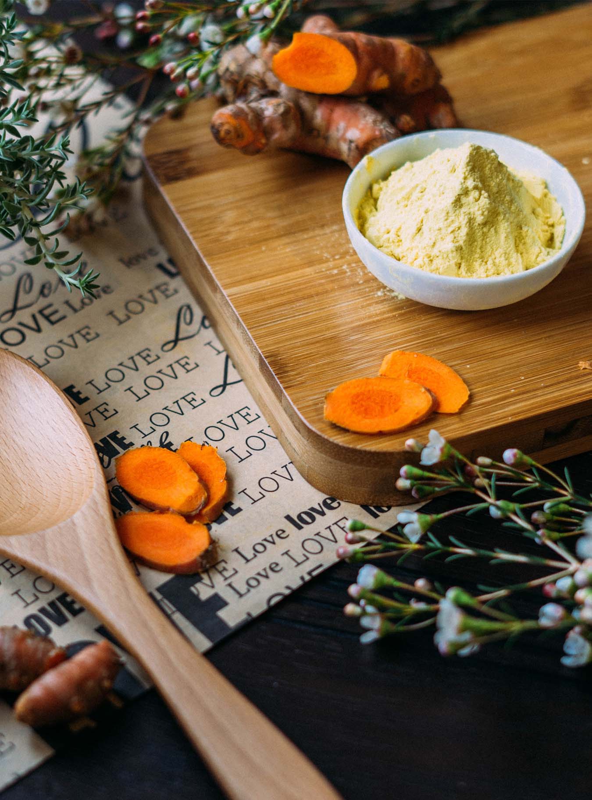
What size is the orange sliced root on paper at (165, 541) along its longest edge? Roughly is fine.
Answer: 3cm
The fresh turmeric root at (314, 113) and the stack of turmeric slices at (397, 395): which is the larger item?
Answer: the fresh turmeric root
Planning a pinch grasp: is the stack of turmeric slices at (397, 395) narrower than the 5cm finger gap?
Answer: yes
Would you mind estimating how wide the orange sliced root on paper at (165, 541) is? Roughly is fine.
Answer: 2cm
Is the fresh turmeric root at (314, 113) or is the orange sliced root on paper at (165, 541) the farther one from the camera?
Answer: the fresh turmeric root
